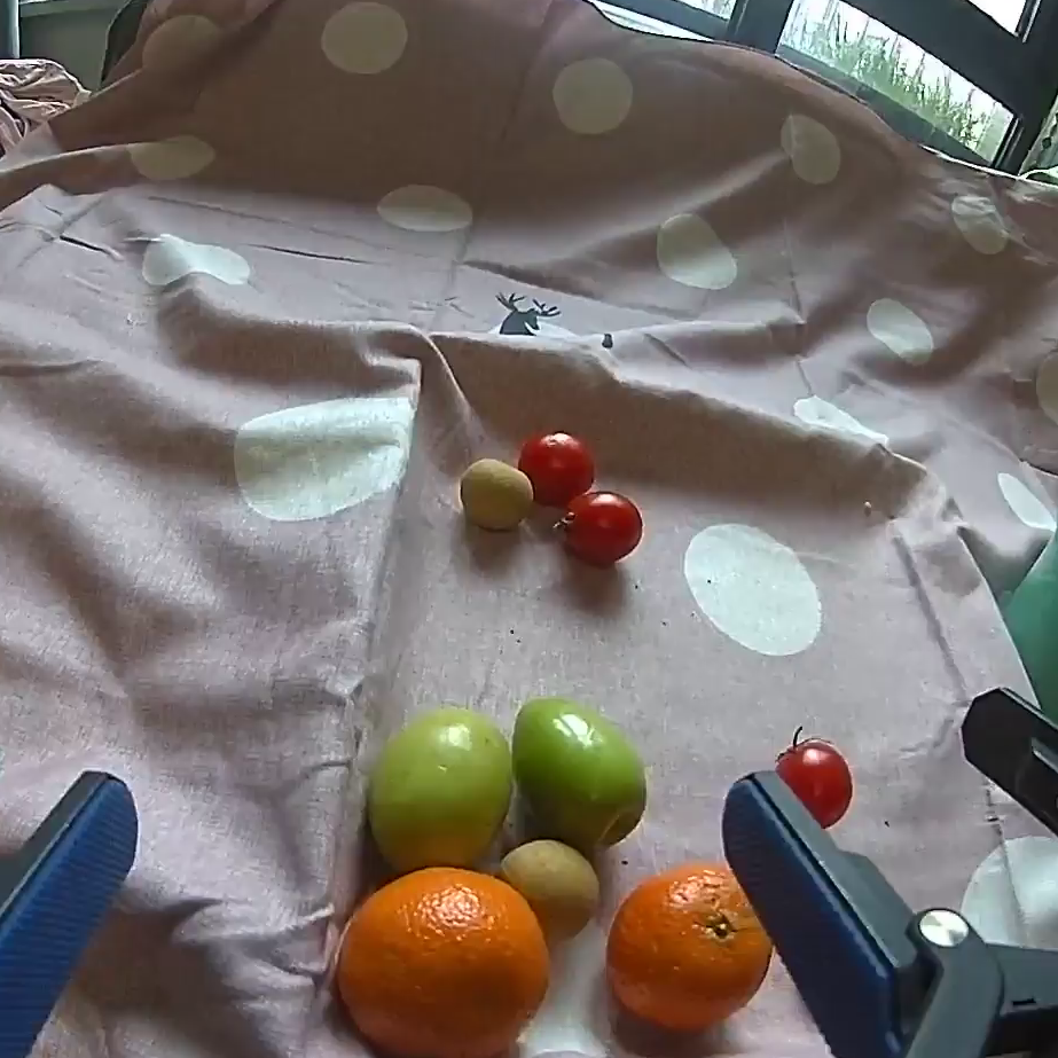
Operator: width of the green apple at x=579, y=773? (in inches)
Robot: roughly 1.2 inches
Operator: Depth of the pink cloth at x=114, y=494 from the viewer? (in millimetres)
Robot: Around 228 millimetres.
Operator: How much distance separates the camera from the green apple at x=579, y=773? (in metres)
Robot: Close to 0.173 metres.
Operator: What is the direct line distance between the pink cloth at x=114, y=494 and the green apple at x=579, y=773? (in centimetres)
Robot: Around 17.8 centimetres.
